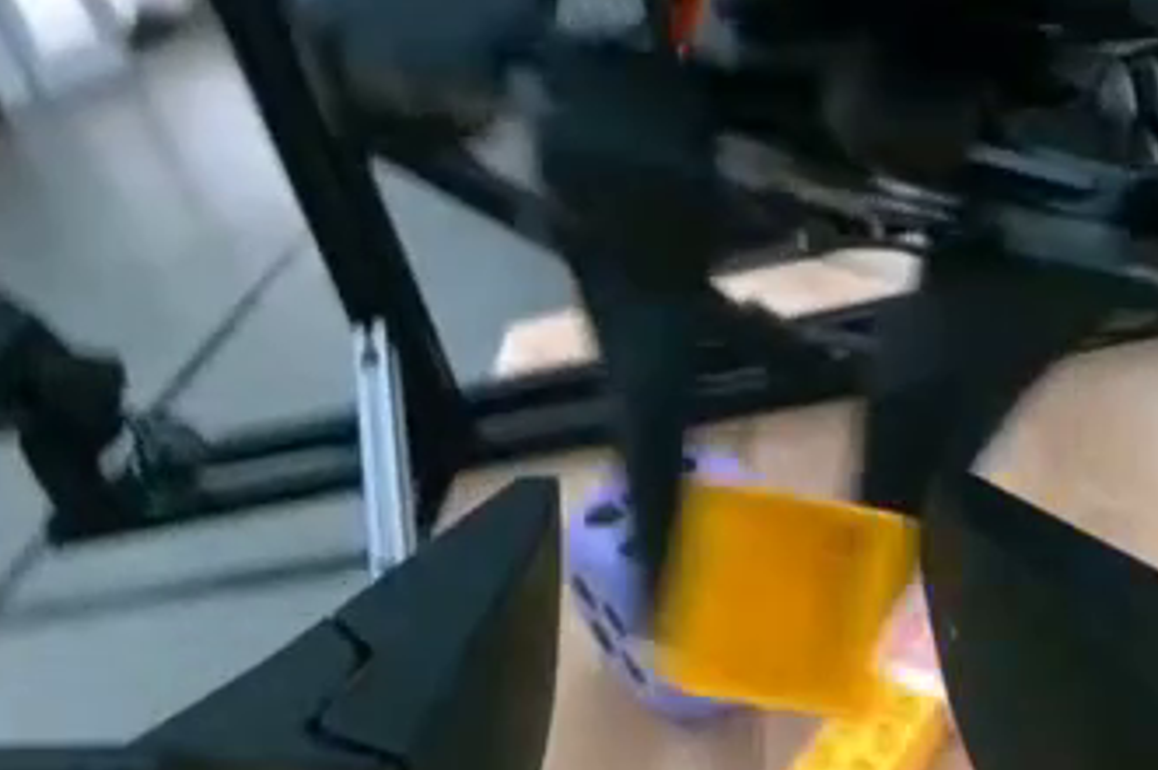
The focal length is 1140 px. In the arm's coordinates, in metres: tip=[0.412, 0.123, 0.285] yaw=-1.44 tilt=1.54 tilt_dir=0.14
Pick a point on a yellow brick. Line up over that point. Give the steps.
Yellow brick: pixel (862, 761)
Spot straight below the gripper: below the picture
Error right in the picture ≈ -0.002 m
Error up in the picture ≈ 0.213 m
Picture right, in the arm's axes = (cos(yaw), sin(yaw)) = (cos(-1.44), sin(-1.44)) = (0.130, -0.991)
Picture up, in the arm's axes = (-sin(yaw), cos(yaw)) = (0.991, 0.130)
Move = error right · picture right + error up · picture up = -0.002 · (0.130, -0.991) + 0.213 · (0.991, 0.130) = (0.211, 0.030) m
Target = tip + move = (0.412, 0.123) + (0.211, 0.030) = (0.623, 0.153) m
Distance to move = √(0.211² + 0.030²) = 0.213 m
Lined up before moving (within 0.02 m)? 0.213 ≥ 0.02, so no
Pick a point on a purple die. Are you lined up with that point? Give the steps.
Purple die: pixel (599, 561)
Spot straight below the gripper: below the picture
Error right in the picture ≈ -0.078 m
Error up in the picture ≈ 0.280 m
Picture right, in the arm's axes = (cos(yaw), sin(yaw)) = (cos(-1.44), sin(-1.44)) = (0.130, -0.991)
Picture up, in the arm's axes = (-sin(yaw), cos(yaw)) = (0.991, 0.130)
Move = error right · picture right + error up · picture up = -0.078 · (0.130, -0.991) + 0.280 · (0.991, 0.130) = (0.267, 0.114) m
Target = tip + move = (0.412, 0.123) + (0.267, 0.114) = (0.679, 0.237) m
Distance to move = √(0.267² + 0.114²) = 0.290 m
Lined up (within 0.02 m)? 0.290 ≥ 0.02, so no
